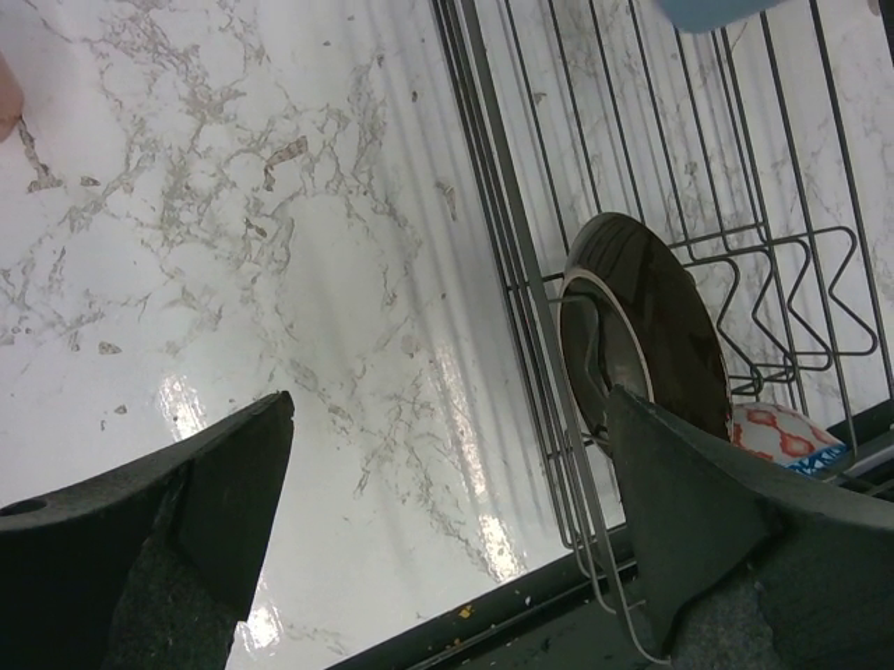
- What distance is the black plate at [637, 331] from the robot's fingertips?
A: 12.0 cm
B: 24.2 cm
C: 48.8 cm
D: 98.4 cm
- A
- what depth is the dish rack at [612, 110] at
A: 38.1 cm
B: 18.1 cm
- A
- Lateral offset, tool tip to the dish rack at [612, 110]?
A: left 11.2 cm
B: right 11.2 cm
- B
